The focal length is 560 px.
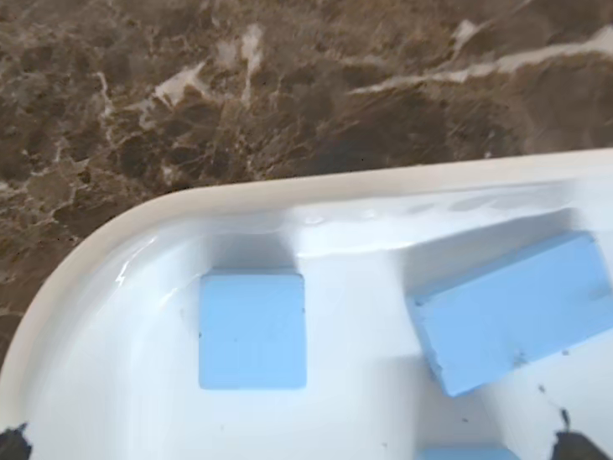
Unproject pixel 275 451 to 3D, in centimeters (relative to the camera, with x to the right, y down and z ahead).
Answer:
(-1.0, 6.4, 19.0)

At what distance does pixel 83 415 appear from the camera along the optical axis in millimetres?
179

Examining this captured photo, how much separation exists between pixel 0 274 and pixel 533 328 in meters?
0.172

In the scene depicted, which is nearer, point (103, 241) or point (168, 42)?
point (103, 241)

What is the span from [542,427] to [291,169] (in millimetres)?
113

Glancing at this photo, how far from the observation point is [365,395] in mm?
191

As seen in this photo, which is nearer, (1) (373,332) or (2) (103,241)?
(2) (103,241)

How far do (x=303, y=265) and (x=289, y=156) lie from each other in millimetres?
35

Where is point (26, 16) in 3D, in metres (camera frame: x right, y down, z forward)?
(-0.100, -0.071, 0.189)

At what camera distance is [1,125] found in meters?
0.188

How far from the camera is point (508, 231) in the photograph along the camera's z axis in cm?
19.2

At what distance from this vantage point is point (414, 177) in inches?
5.10

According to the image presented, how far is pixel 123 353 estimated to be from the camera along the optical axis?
186 mm

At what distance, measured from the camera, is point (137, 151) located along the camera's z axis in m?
0.190

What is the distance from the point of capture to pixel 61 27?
189 mm

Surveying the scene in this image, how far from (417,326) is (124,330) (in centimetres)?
9.4

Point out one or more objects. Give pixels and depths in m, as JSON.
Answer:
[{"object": "white tray", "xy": [98, 246], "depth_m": 0.128}]
